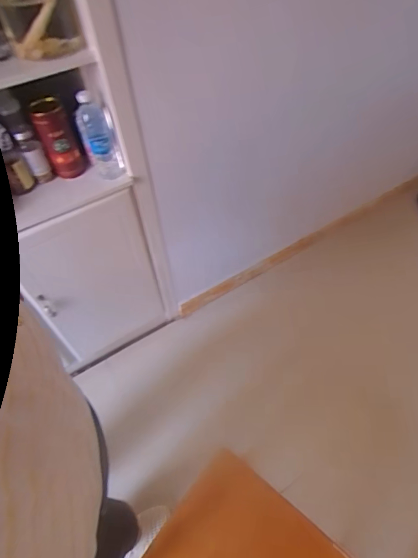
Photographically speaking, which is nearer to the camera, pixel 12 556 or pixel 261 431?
pixel 12 556

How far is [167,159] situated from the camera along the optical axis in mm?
1190

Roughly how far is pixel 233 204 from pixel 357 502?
3.605 feet

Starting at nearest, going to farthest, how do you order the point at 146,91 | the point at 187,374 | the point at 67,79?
the point at 67,79 → the point at 146,91 → the point at 187,374

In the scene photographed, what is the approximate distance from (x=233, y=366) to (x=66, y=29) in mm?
1235

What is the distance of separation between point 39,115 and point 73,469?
796 mm

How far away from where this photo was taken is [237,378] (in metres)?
1.438

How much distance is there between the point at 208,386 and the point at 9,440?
1.230 m

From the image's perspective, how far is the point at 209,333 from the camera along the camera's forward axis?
157.9 centimetres

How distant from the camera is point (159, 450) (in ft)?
4.182

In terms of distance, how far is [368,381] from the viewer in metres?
1.298

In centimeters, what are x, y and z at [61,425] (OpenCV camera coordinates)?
(-14.4, 14.3, 33.4)

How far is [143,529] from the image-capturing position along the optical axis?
107.2 cm

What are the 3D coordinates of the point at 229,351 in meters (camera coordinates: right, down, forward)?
(0.089, 0.320, 1.509)

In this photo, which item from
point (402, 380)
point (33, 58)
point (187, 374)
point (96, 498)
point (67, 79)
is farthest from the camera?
point (187, 374)

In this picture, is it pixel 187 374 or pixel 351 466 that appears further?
pixel 187 374

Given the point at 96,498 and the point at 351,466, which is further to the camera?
the point at 351,466

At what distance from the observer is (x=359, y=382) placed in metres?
1.306

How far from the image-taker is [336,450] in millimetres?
1191

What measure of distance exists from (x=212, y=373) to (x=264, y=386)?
226 millimetres

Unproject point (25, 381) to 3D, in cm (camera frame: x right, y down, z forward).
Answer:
(-16.1, 9.0, 30.2)

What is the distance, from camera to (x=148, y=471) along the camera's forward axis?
3.978 ft

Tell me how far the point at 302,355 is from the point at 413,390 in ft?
1.325
